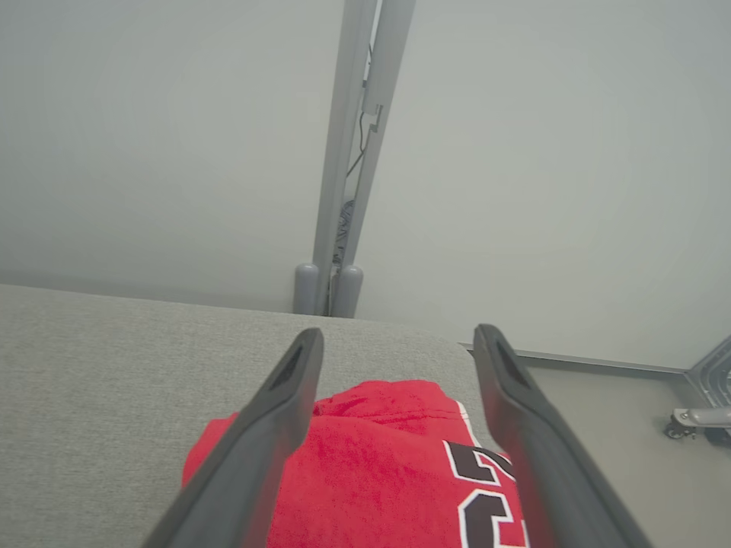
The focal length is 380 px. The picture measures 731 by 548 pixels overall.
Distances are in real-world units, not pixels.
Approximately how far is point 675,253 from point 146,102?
749mm

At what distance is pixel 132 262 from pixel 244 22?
0.378 meters

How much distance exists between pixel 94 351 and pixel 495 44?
19.64 inches

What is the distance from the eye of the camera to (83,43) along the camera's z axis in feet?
1.424

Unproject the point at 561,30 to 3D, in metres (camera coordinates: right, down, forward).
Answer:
(0.213, -0.266, 0.409)

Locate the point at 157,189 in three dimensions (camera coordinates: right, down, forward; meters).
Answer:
(-0.278, -0.112, 0.528)

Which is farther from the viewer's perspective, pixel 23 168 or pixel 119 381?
pixel 23 168

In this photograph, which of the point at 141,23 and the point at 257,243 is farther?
the point at 257,243

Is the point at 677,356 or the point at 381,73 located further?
the point at 677,356

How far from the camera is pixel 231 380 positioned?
301 mm

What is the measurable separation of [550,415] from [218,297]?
2.060ft

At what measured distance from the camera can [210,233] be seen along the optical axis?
564 mm

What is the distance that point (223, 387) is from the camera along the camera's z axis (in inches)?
11.53

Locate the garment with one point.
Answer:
[378,472]

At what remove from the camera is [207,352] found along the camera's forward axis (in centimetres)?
32.2

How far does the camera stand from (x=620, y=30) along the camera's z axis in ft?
1.314

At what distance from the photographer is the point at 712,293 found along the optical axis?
569 millimetres

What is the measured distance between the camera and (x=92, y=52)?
0.439 m
